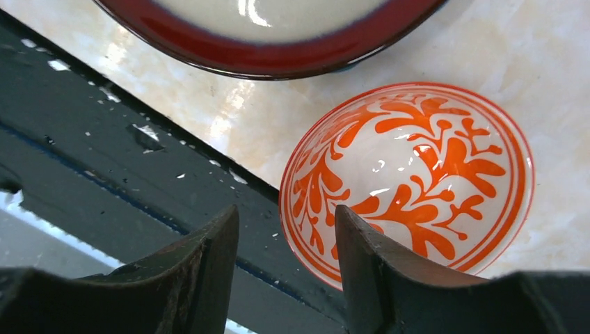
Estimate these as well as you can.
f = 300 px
### Sideways move to line up with the orange bowl at x=417, y=175, please. A rough figure will do. Reply in plain English.
Maybe 7 centimetres to the right.

### To center the gripper on the black base rail at x=105, y=139, go left or right? Reply in plain English.
Left.

### Along the tool's pointing axis, how far past the tip is the black base rail at x=105, y=139? A rough figure will do. Reply in plain English.
Around 6 centimetres to go.

